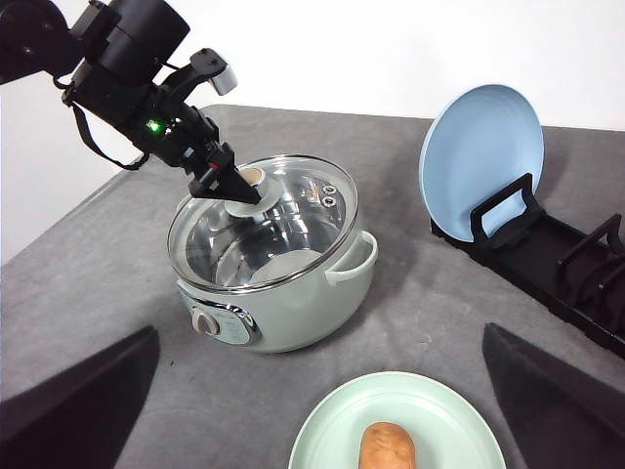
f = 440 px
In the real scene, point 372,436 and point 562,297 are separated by 27 cm, point to point.
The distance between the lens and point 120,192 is 93 cm.
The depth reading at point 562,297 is 50 cm.
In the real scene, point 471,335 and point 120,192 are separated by 75 cm, point to point.
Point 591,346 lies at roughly 48 cm from the camera.
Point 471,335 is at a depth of 52 cm.
